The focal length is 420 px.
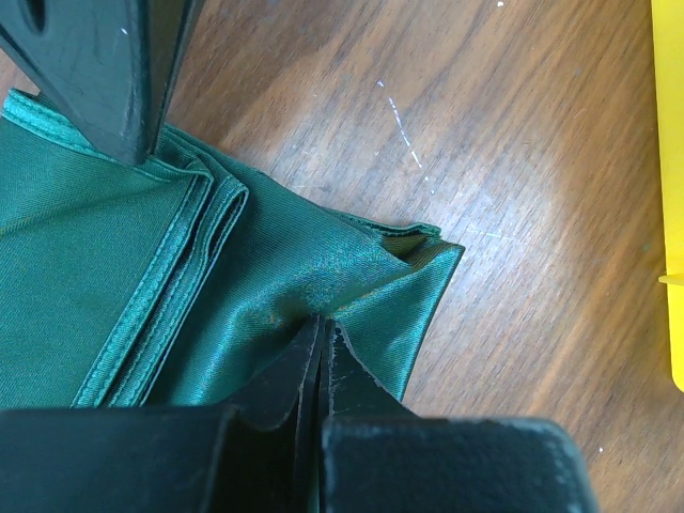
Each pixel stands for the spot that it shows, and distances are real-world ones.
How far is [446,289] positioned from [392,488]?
13.2cm

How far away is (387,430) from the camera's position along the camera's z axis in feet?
0.107

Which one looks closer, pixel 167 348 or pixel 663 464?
pixel 167 348

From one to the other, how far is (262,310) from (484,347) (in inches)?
3.39

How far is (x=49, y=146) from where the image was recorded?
0.131 metres

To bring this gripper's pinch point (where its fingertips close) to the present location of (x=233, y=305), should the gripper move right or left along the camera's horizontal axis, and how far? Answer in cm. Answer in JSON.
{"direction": "left", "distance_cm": 2.9}

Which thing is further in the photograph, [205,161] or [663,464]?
[663,464]

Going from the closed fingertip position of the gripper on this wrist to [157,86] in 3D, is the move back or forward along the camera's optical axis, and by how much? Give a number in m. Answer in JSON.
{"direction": "back", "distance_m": 0.057}

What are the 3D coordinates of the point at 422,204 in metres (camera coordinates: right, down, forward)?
(0.027, -0.020, 0.154)

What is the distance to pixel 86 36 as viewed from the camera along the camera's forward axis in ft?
0.266

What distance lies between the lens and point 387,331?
0.144 m

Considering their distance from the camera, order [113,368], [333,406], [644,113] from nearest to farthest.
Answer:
[333,406], [113,368], [644,113]

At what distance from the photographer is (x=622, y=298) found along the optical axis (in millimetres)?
163

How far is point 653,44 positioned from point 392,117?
0.103 meters

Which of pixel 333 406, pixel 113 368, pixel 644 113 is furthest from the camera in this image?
pixel 644 113

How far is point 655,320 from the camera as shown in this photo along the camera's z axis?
16.5 cm

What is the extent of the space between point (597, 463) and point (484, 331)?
0.245ft

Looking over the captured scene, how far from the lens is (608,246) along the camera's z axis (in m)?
0.161

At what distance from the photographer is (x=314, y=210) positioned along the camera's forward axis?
5.48 inches

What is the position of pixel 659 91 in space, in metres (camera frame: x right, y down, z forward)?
(0.116, -0.063, 0.153)

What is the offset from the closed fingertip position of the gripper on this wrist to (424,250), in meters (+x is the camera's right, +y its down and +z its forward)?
(0.035, -0.028, 0.000)

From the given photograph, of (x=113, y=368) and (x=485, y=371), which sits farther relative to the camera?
(x=485, y=371)

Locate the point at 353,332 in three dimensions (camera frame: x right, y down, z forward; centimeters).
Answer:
(0.1, 2.5, 14.2)

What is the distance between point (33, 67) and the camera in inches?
3.54

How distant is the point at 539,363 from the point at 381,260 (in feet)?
0.261

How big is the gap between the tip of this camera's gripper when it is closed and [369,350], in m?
0.017

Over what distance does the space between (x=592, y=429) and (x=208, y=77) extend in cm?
19.9
